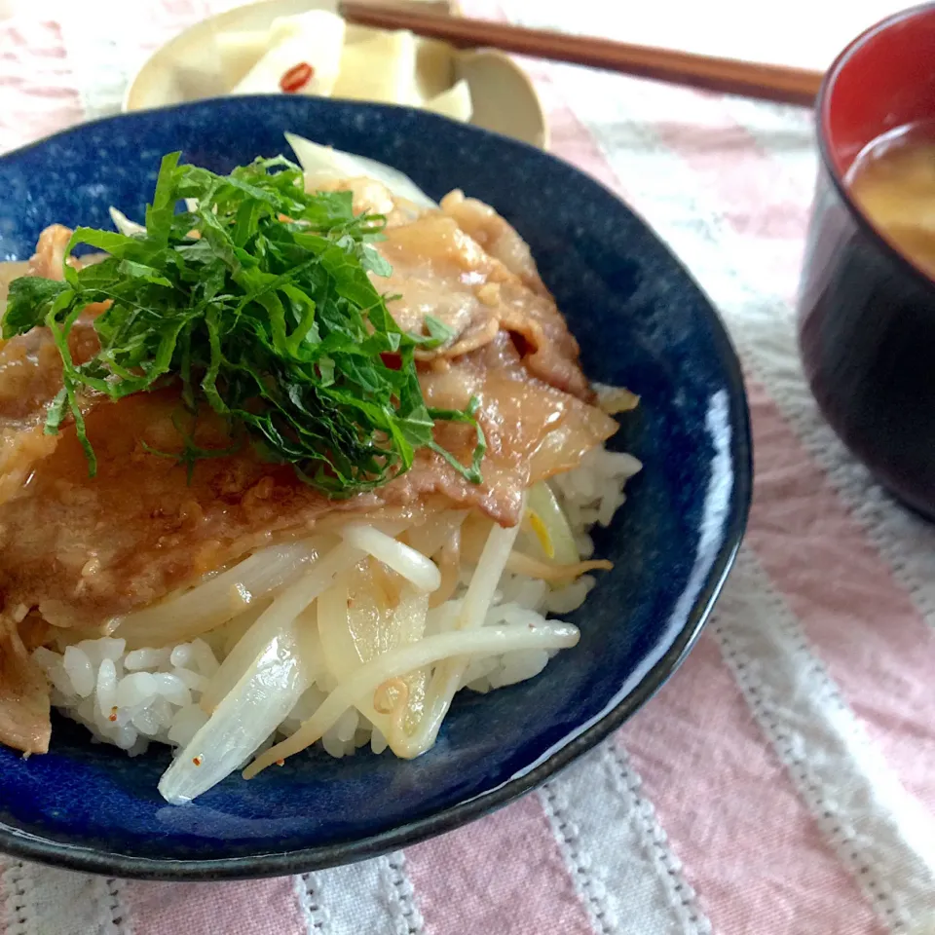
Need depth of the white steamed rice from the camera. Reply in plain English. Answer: 24.3 centimetres, roughly.
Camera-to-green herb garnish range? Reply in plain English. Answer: The camera is 23.1 centimetres from the green herb garnish.
